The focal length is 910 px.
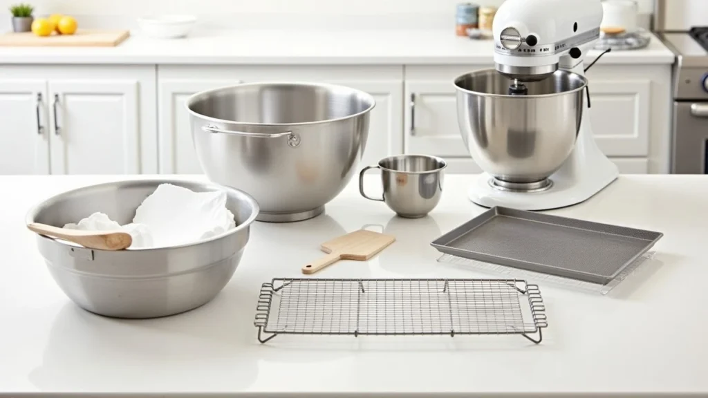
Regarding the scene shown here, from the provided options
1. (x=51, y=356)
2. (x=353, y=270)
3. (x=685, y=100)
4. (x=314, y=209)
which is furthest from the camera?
(x=685, y=100)

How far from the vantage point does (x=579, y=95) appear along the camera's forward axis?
5.44 ft

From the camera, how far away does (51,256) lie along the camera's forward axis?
1149 mm

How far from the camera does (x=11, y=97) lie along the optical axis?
315cm

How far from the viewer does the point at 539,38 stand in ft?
5.09

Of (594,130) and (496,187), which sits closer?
(496,187)

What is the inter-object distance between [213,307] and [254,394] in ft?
0.82

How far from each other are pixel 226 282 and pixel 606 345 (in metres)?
0.50

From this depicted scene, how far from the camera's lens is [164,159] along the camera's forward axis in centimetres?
318

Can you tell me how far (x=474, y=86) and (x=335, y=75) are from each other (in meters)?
1.34

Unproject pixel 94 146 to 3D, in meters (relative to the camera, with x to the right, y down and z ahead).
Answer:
(-0.91, -0.18, 3.20)

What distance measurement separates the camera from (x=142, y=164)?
3197 mm

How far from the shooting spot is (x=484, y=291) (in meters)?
1.26

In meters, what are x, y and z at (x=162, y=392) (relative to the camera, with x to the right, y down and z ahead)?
(-0.21, 0.21, 1.00)

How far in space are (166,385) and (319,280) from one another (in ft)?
0.99

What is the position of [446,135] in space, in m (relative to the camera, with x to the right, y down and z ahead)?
(0.32, -0.22, 3.17)

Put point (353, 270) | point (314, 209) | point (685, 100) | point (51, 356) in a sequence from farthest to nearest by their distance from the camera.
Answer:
point (685, 100)
point (314, 209)
point (353, 270)
point (51, 356)

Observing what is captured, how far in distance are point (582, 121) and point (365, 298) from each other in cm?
76

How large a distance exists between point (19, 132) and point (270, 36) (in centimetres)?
100

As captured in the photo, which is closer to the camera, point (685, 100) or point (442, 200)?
point (442, 200)

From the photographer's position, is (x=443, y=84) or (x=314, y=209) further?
(x=443, y=84)

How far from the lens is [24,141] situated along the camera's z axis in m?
3.21

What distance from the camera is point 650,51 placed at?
3.12m
